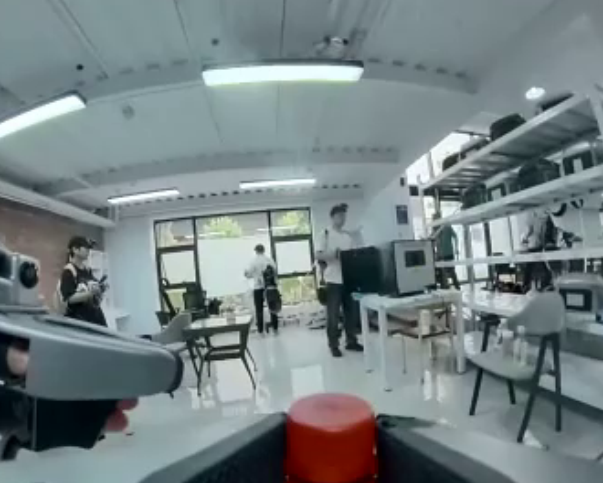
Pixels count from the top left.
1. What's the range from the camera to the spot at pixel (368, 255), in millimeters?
The depth is 2616 millimeters.
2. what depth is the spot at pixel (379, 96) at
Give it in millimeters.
2865 millimeters, roughly.
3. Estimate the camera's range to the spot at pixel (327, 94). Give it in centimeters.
283 centimeters.
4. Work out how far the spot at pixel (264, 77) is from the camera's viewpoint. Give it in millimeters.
1971 millimeters or so.
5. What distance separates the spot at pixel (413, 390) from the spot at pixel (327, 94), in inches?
My estimate is 119 inches.
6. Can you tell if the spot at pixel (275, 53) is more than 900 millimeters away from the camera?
yes
